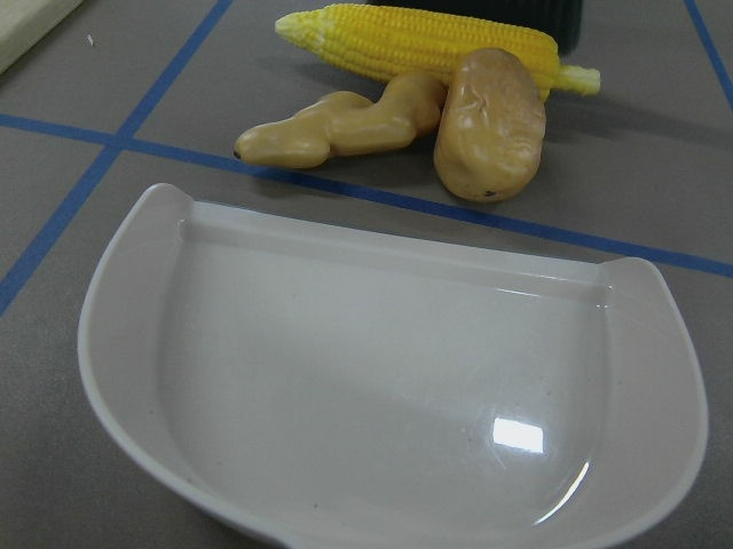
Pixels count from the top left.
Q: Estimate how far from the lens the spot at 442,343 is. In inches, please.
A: 9.5
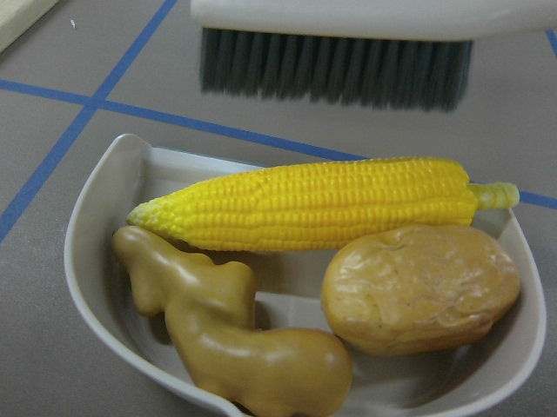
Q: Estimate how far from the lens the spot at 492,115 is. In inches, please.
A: 13.4
